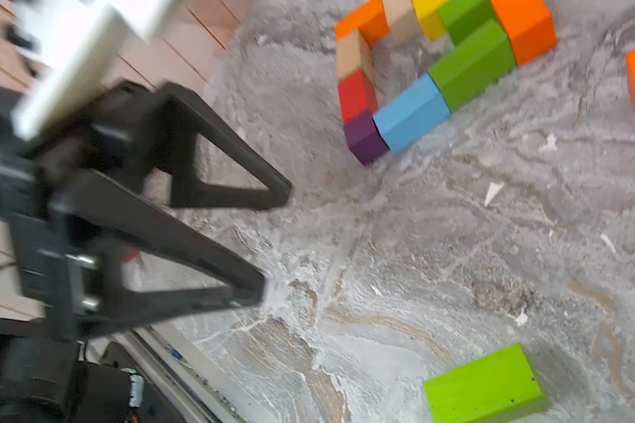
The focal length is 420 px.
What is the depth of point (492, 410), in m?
0.23
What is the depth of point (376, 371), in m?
0.31
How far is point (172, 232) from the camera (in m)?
0.17
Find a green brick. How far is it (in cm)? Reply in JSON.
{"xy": [471, 67], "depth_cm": 33.4}
